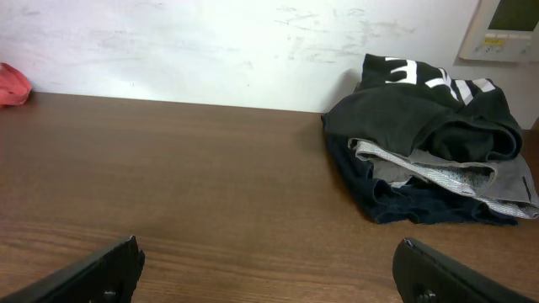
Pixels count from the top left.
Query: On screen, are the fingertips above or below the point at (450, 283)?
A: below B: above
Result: B
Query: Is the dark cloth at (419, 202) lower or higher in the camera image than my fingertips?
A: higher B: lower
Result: A
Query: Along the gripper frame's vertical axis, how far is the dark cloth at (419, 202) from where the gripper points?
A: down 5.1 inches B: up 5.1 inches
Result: A
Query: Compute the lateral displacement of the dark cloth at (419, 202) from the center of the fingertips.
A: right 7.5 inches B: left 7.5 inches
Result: A
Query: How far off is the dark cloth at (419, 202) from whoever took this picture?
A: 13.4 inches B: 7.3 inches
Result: A
